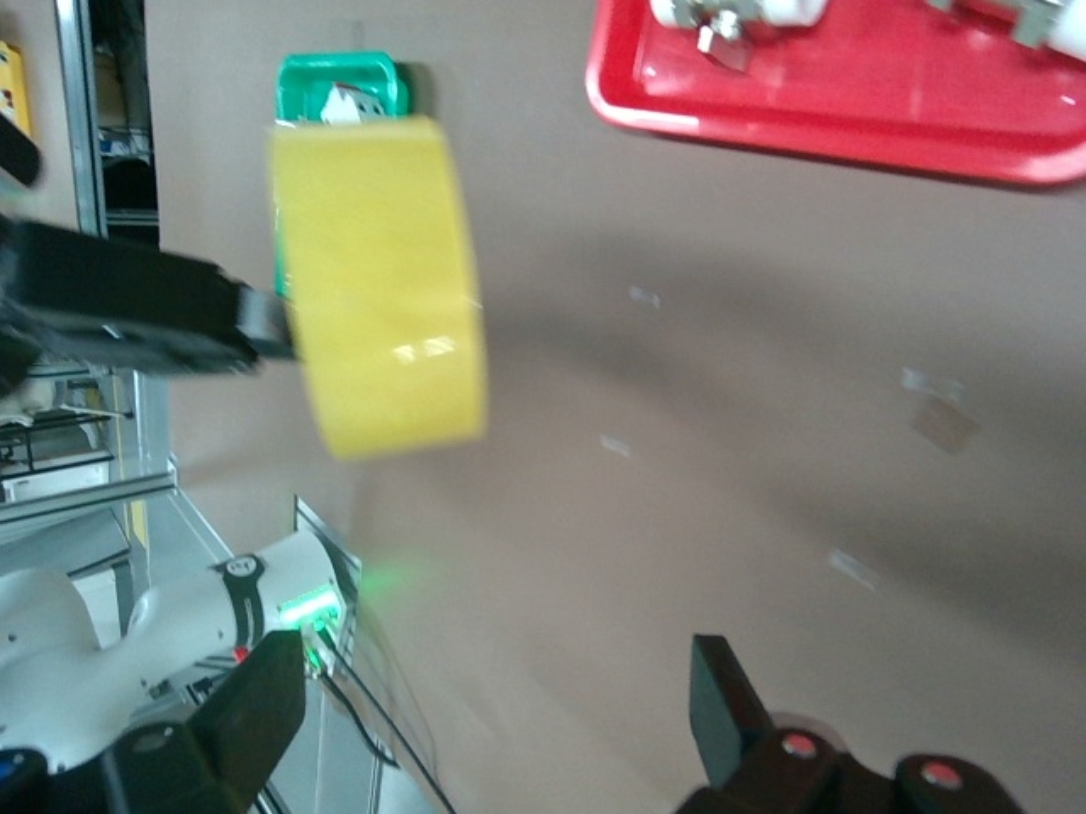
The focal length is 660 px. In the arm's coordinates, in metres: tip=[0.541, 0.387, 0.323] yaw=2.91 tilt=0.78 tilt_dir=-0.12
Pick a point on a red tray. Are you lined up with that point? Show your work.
Red tray: at (895, 83)
Spot straight below the gripper: (902, 427)
Gap right in the image ≈ -0.018 m
Gap up in the image ≈ 0.196 m
Image right, in the arm's axes = (cos(yaw), sin(yaw)) = (cos(2.91), sin(2.91)) = (-0.973, 0.230)
Image up, in the arm's axes = (-sin(yaw), cos(yaw)) = (-0.230, -0.973)
Move = gap right * image right + gap up * image up = -0.018 * (-0.973, 0.230) + 0.196 * (-0.230, -0.973) = (-0.028, -0.195) m
Target = tip + move = (0.541, 0.387) + (-0.028, -0.195) = (0.513, 0.192) m
Length of the move = sqrt((-0.028)^2 + (-0.195)^2) = 0.197 m
Lined up (within 0.02 m)? 0.197 >= 0.02, so no
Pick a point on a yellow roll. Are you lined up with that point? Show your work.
Yellow roll: at (375, 238)
Spot straight below the gripper: (902, 427)
Gap right in the image ≈ -0.110 m
Gap up in the image ≈ 0.107 m
Image right, in the arm's axes = (cos(yaw), sin(yaw)) = (cos(2.91), sin(2.91)) = (-0.973, 0.230)
Image up, in the arm's axes = (-sin(yaw), cos(yaw)) = (-0.230, -0.973)
Move = gap right * image right + gap up * image up = -0.110 * (-0.973, 0.230) + 0.107 * (-0.230, -0.973) = (0.082, -0.129) m
Target = tip + move = (0.541, 0.387) + (0.082, -0.129) = (0.623, 0.258) m
Length of the move = sqrt(0.082^2 + (-0.129)^2) = 0.153 m
Lined up (within 0.02 m)? 0.153 >= 0.02, so no
